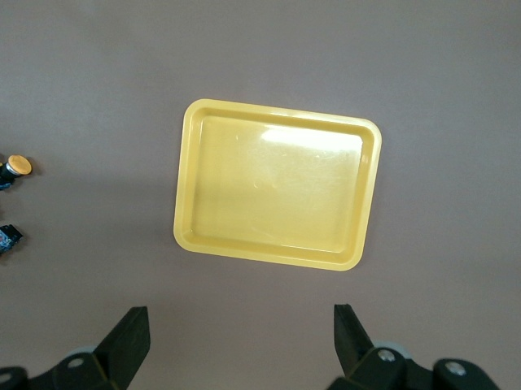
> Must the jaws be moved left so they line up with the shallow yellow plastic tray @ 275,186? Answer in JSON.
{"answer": false}
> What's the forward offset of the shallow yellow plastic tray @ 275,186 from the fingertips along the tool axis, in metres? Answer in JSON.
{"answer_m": 0.404}
